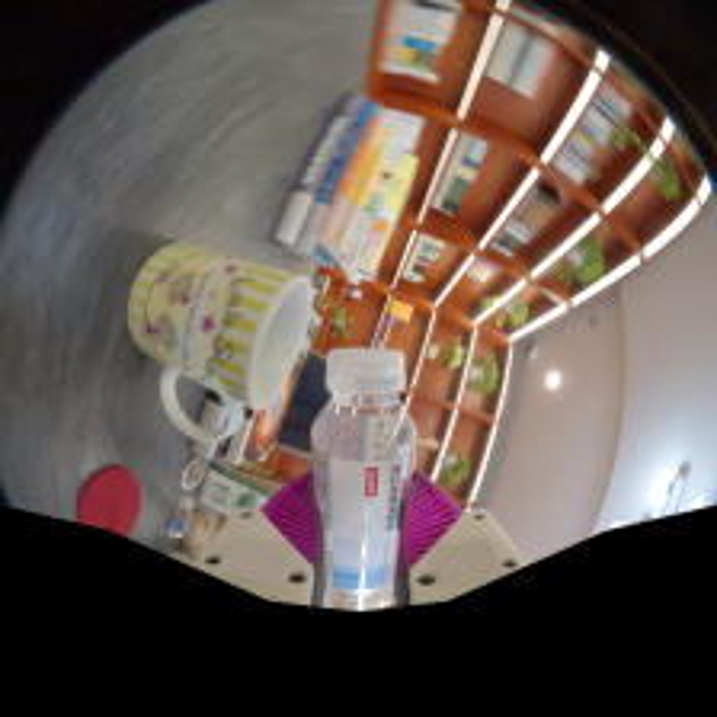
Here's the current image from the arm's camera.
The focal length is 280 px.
Where in the image can you see the cream mug?
Answer: [222, 318]
Give the 3D distance separating the spot at pixel [577, 318] and the spot at pixel [436, 363]. (in centimetres) Digits only.
Answer: 134
What's the spatial distance between the spot at pixel [177, 507] and the spot at pixel [488, 443]? (in centimetres) Digits only.
Answer: 240
